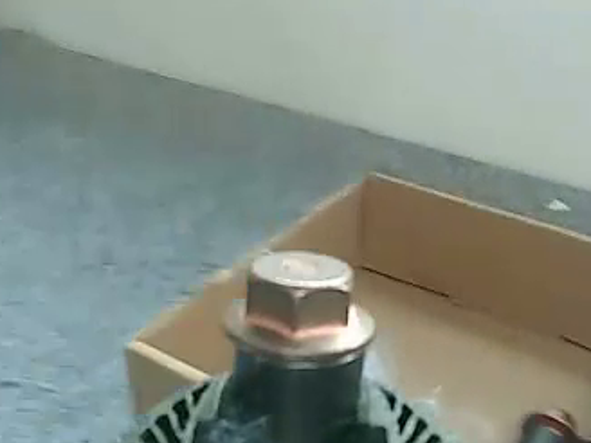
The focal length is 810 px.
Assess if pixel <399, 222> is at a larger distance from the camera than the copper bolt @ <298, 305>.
yes
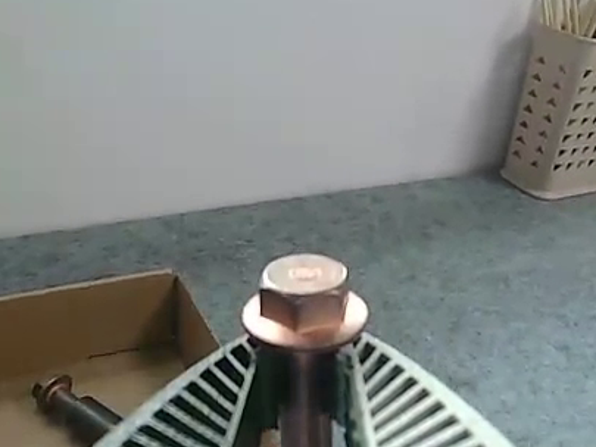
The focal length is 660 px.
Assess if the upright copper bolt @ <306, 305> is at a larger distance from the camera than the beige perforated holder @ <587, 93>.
no
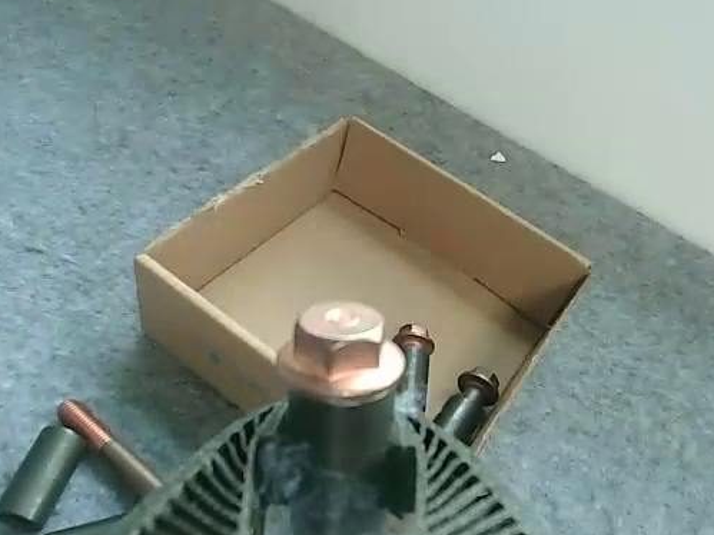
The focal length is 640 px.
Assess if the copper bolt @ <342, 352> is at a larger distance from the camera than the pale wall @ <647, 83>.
no
